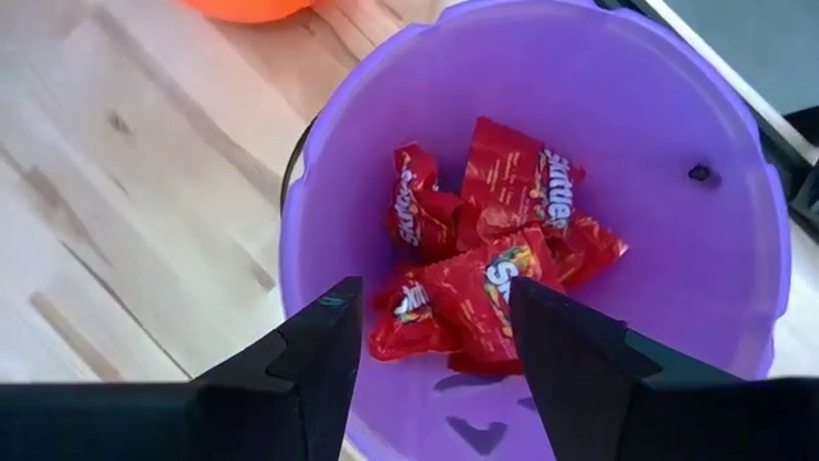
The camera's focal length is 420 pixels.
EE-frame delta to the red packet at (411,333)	1 cm left, 7 cm down and 8 cm forward
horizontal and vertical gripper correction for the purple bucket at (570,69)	6 cm right and 6 cm up
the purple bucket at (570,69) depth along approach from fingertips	9 cm
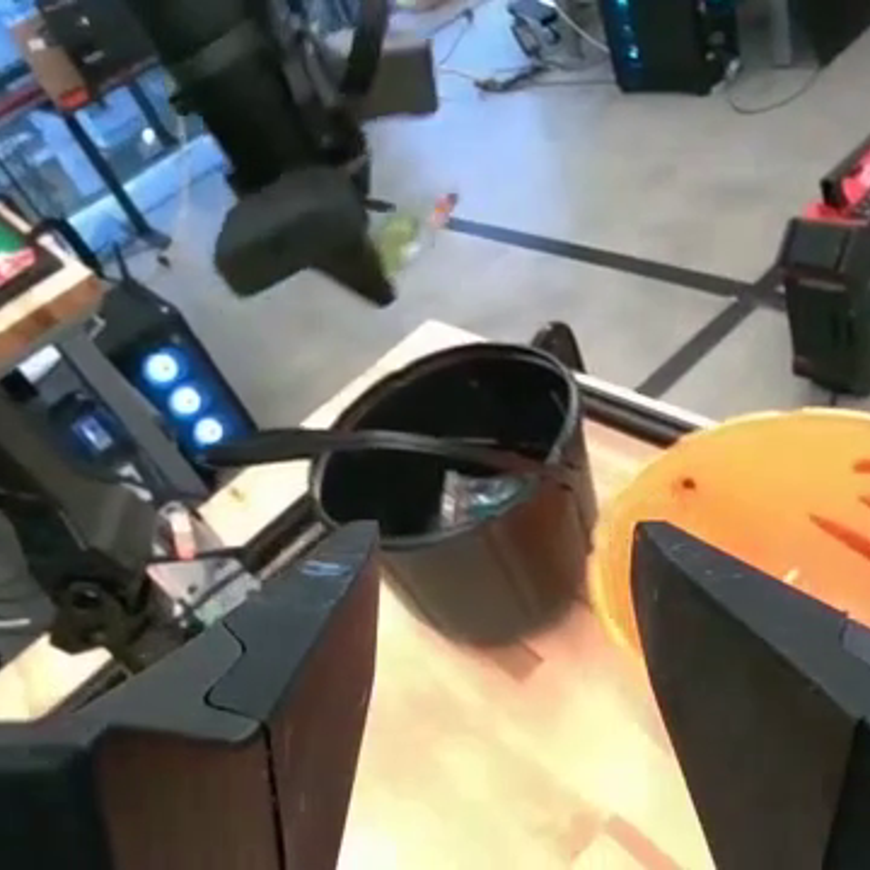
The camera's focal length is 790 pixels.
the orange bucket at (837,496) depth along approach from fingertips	28 cm
